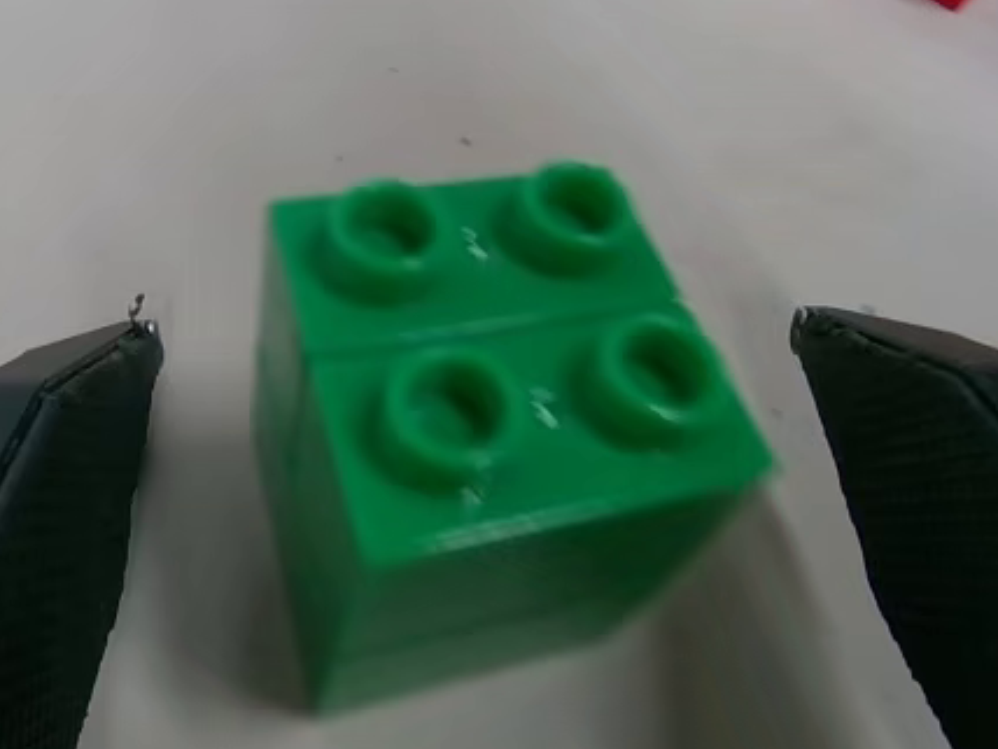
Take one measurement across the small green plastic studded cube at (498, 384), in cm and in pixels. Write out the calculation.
Actual size ≈ 4.5 cm
Edge pixels: (456, 186), (554, 647)
Size in the image = √((554 − 456)² + (647 − 186)²) = 471 px
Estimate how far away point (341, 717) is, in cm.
8.8
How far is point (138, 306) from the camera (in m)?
0.113
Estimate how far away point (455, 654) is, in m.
0.083
